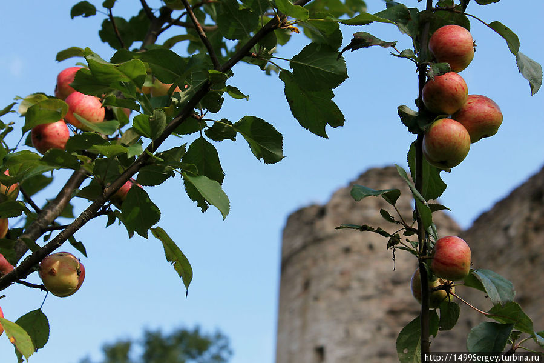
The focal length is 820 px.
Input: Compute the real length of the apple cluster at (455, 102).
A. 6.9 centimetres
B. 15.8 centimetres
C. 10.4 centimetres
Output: B.
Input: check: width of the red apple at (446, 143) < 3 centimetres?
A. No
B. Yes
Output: A.
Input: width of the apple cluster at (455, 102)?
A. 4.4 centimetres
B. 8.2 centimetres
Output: B.
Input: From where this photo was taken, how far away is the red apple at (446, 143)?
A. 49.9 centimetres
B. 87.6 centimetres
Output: B.
